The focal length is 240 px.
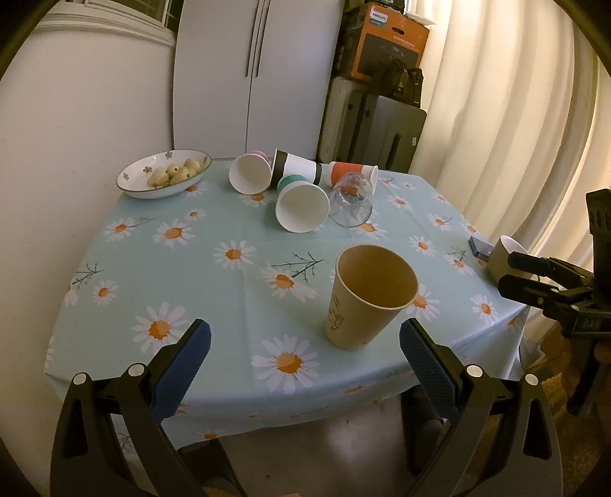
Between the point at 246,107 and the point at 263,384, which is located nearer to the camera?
the point at 263,384

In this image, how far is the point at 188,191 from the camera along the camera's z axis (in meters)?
0.385

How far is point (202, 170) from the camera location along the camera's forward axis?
1.225 feet

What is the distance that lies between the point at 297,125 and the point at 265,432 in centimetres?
161.2

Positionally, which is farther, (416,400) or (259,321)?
(416,400)

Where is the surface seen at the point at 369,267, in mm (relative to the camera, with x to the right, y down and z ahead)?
(57, 10, 207)

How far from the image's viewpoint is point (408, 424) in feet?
1.545

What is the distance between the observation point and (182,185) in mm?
348

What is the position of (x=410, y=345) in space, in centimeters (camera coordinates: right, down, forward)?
(4.8, 4.1, 9.6)

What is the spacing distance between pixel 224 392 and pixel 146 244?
0.230 meters

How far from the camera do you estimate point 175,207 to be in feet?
1.129

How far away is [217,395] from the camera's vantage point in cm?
16.2

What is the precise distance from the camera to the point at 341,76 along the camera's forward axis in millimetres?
1122

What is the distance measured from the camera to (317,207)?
1.065ft

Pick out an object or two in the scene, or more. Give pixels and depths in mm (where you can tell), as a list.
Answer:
- teal-banded cup (302, 204): 320 mm
- tan paper cup (367, 302)
- clear glass (351, 199)

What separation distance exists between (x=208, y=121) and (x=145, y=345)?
1.484 meters

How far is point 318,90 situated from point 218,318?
5.073ft

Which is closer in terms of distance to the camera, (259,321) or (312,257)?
(259,321)
